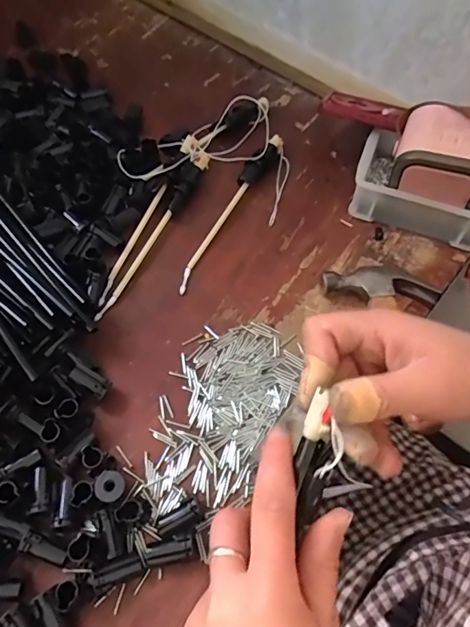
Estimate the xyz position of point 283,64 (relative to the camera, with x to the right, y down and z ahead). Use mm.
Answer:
(63, -325, 608)

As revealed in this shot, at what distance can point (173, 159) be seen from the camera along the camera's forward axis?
1.776 feet

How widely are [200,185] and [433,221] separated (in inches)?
10.10

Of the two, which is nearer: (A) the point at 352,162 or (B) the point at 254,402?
(B) the point at 254,402

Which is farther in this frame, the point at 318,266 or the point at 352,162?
the point at 352,162

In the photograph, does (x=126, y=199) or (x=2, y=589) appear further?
(x=126, y=199)

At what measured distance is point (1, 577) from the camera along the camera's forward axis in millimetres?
339

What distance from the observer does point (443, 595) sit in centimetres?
26.4

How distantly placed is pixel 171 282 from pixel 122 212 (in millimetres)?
97

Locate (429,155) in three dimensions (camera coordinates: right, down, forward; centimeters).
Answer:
(17.6, -14.3, 42.0)

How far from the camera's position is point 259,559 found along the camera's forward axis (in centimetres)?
20.4

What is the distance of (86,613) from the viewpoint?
33.5cm

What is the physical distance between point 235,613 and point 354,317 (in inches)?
5.80

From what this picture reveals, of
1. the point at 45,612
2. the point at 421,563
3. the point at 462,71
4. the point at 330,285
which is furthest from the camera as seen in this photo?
the point at 462,71

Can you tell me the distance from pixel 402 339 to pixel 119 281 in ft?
1.019

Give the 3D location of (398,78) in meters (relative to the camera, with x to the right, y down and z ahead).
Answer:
(0.194, -0.278, 0.550)

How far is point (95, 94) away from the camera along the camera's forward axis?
1.921 ft

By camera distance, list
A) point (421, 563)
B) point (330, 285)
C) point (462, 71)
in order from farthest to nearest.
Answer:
point (462, 71) > point (330, 285) > point (421, 563)

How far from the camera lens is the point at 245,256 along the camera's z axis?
0.488 m

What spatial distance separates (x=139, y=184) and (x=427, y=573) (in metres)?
0.454

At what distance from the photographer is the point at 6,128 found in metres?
0.548

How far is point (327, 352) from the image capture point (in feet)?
0.776

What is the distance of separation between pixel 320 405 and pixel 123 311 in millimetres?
273
